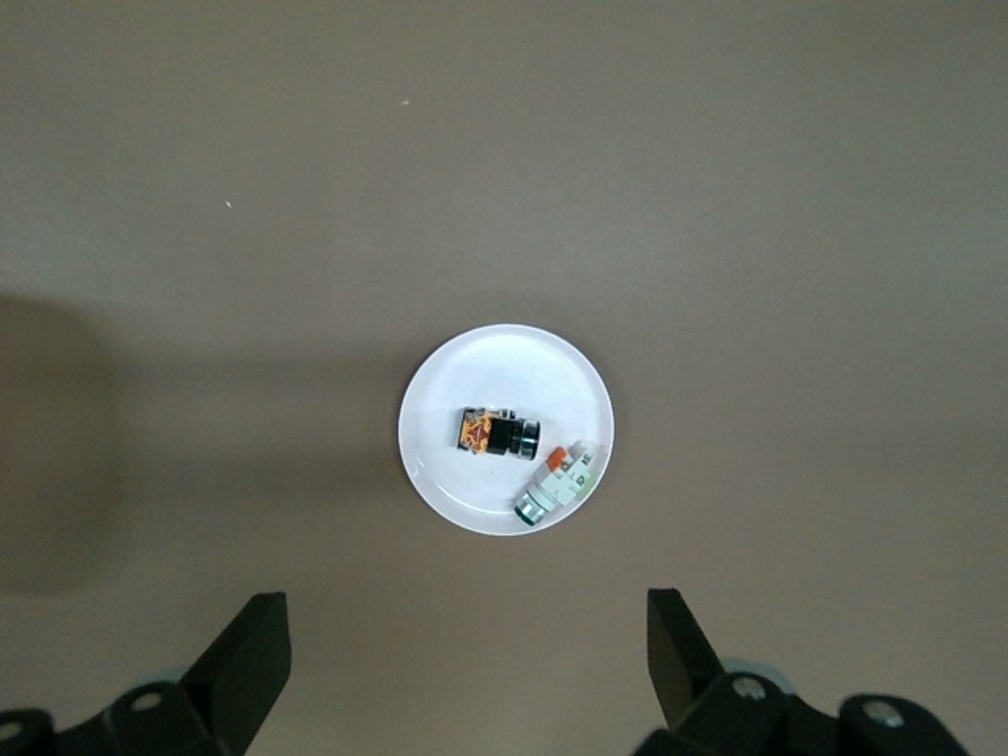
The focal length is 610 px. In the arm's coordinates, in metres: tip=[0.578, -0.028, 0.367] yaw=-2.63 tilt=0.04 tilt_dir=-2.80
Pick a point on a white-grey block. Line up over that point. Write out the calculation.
White-grey block: at (558, 481)
Where the gripper would land: (473, 397)
Offset right in the image ≈ 0.070 m
Offset up in the image ≈ -0.068 m
Image right, in the arm's axes = (cos(yaw), sin(yaw)) = (cos(-2.63), sin(-2.63)) = (-0.872, -0.490)
Image up, in the arm's axes = (-sin(yaw), cos(yaw)) = (0.490, -0.872)
Move = offset right * image right + offset up * image up = 0.070 * (-0.872, -0.490) + (-0.068) * (0.490, -0.872) = (-0.094, 0.025) m
Target = tip + move = (0.578, -0.028) + (-0.094, 0.025) = (0.484, -0.003) m
Length of the move = sqrt((-0.094)^2 + 0.025^2) = 0.097 m
Lined up already (within 0.02 m)? 0.097 >= 0.02, so no
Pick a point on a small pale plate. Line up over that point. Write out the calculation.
Small pale plate: at (492, 369)
Where the gripper would land: (473, 397)
Offset right in the image ≈ 0.017 m
Offset up in the image ≈ 0.024 m
Image right, in the arm's axes = (cos(yaw), sin(yaw)) = (cos(-2.63), sin(-2.63)) = (-0.872, -0.490)
Image up, in the arm's axes = (-sin(yaw), cos(yaw)) = (0.490, -0.872)
Move = offset right * image right + offset up * image up = 0.017 * (-0.872, -0.490) + 0.024 * (0.490, -0.872) = (-0.003, -0.029) m
Target = tip + move = (0.578, -0.028) + (-0.003, -0.029) = (0.575, -0.057) m
Length of the move = sqrt((-0.003)^2 + (-0.029)^2) = 0.029 m
Lined up already (within 0.02 m)? 0.029 >= 0.02, so no
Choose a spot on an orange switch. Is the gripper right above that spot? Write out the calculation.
Orange switch: at (496, 433)
Where the gripper would land: (473, 397)
Offset right in the image ≈ 0.019 m
Offset up in the image ≈ -0.027 m
Image right, in the arm's axes = (cos(yaw), sin(yaw)) = (cos(-2.63), sin(-2.63)) = (-0.872, -0.490)
Image up, in the arm's axes = (-sin(yaw), cos(yaw)) = (0.490, -0.872)
Move = offset right * image right + offset up * image up = 0.019 * (-0.872, -0.490) + (-0.027) * (0.490, -0.872) = (-0.030, 0.014) m
Target = tip + move = (0.578, -0.028) + (-0.030, 0.014) = (0.548, -0.014) m
Length of the move = sqrt((-0.030)^2 + 0.014^2) = 0.033 m
Lined up (within 0.02 m)? 0.033 >= 0.02, so no
